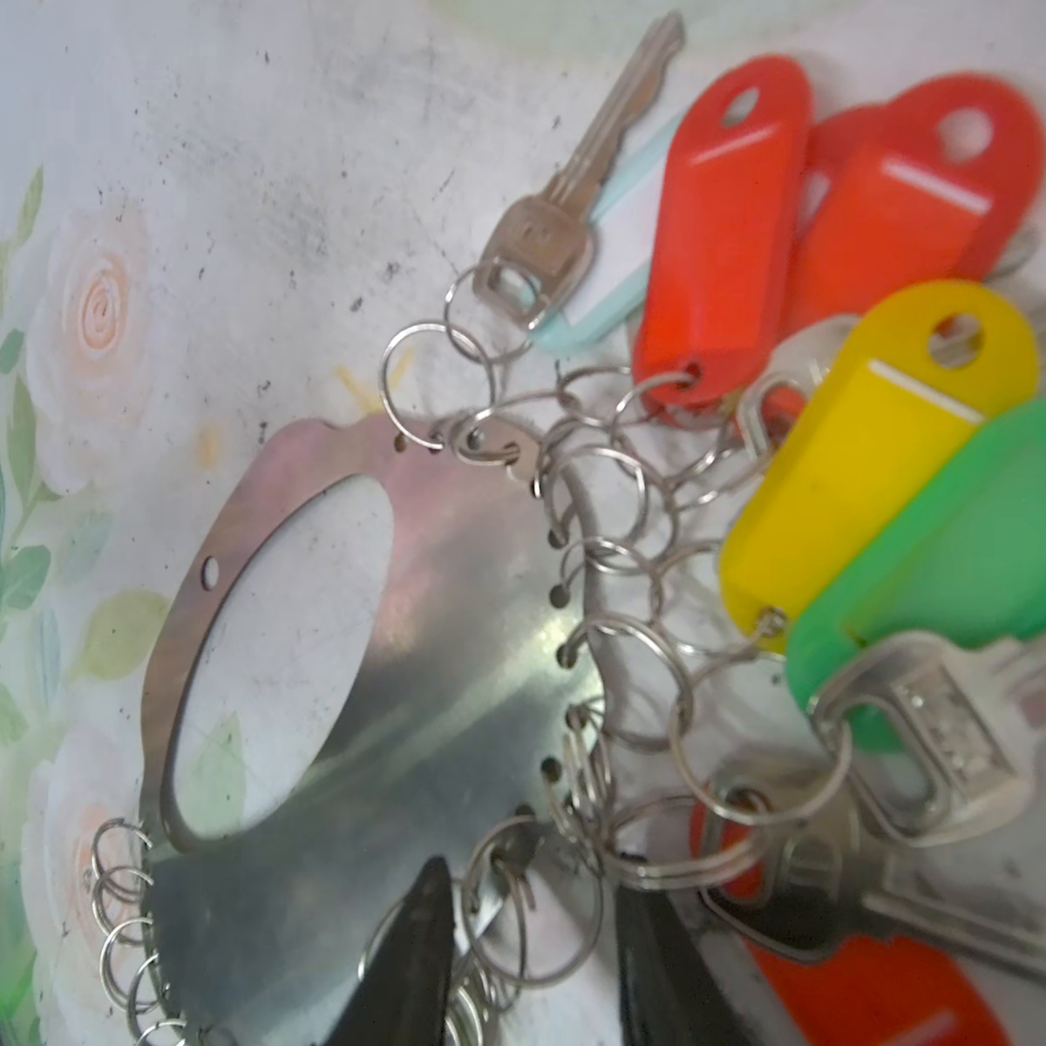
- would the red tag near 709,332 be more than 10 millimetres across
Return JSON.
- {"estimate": true}
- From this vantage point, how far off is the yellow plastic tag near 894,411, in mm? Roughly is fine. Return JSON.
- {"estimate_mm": 74}
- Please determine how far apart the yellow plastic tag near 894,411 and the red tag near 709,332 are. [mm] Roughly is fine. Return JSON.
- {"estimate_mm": 26}
